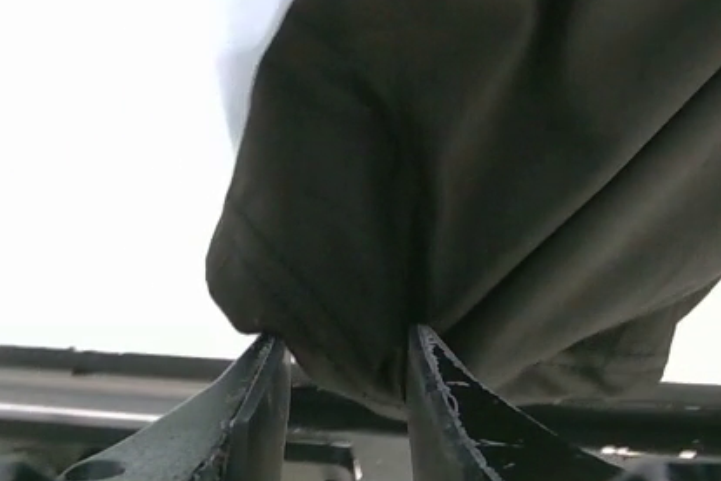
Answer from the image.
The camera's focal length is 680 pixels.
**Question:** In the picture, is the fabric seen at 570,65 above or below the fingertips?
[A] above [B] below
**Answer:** A

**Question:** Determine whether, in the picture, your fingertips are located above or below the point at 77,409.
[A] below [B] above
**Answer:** B

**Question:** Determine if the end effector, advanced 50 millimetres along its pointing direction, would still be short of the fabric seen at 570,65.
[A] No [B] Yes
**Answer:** A

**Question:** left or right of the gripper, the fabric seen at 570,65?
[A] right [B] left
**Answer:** A

